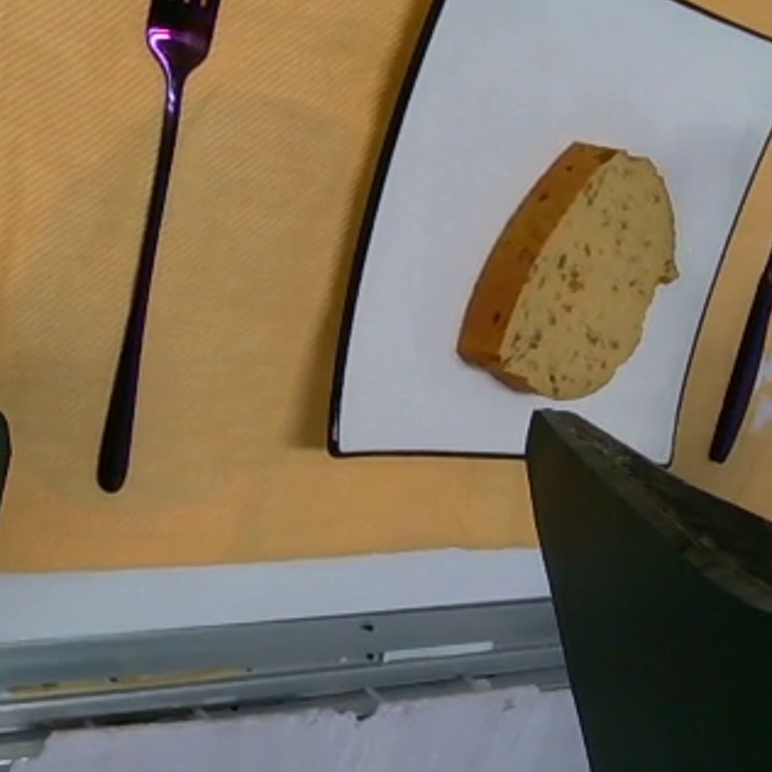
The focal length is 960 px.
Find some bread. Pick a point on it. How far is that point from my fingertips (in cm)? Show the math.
Where the fingertips would meet: pixel (262, 430), depth ≈ 14.9 cm
Bread: pixel (577, 265), depth ≈ 40.5 cm
Ahead = object depth - fingertip depth = 40.5 - 14.9 = 25.6 cm
Right of the fingertips ≈ 12.4 cm
Down from the fingertips ≈ -4.1 cm
Total distance = sqrt(ahead^2 + right^2 + down^2) = sqrt(25.6^2 + 12.4^2 + (-4.1)^2) = 28.7 cm
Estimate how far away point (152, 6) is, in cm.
31.5
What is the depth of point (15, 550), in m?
0.349
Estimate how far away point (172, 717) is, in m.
0.413
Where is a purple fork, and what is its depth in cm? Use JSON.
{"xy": [182, 18], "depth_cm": 32.1}
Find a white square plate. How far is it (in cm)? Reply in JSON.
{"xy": [546, 50], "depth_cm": 38.2}
